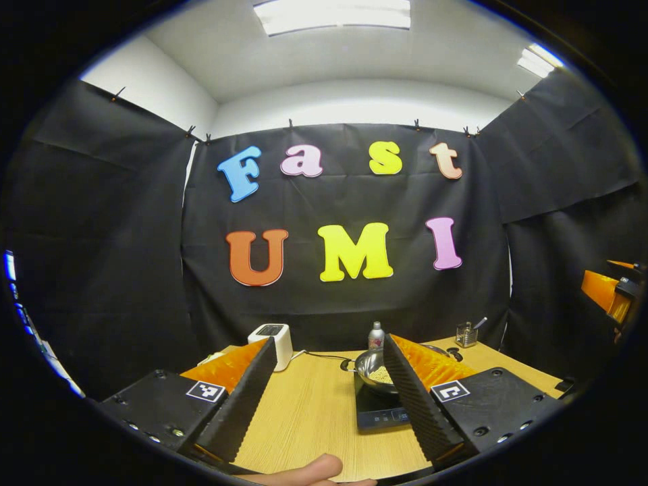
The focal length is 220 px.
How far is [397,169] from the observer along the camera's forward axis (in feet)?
3.416

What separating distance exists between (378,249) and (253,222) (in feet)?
2.010

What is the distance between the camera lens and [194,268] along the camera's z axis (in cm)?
94.8

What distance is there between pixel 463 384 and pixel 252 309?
3.278 feet

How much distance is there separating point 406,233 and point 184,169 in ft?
4.257

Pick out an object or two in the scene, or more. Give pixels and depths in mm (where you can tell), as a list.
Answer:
- steel pot [372, 368]
- small bottle [375, 334]: 654 mm
- induction cooktop [381, 412]
- small glass jar [466, 331]
- white toaster [284, 347]: 666 mm
- wooden table [310, 412]

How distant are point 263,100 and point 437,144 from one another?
163.0cm

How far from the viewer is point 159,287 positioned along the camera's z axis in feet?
2.419

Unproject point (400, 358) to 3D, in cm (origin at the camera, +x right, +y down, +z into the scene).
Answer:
(4.3, 7.6, 10.2)

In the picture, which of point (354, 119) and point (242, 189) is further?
point (354, 119)

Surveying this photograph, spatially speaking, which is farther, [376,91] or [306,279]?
[376,91]

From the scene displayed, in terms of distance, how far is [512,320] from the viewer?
0.709 meters

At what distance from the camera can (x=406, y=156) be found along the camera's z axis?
1.052m

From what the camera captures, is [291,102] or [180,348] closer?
[180,348]

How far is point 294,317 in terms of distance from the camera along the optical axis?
0.919 m

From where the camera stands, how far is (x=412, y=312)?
2.943 ft

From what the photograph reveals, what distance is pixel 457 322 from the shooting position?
2.727 feet

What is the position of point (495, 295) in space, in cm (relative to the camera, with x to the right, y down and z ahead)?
(87.0, 30.5, 81.7)
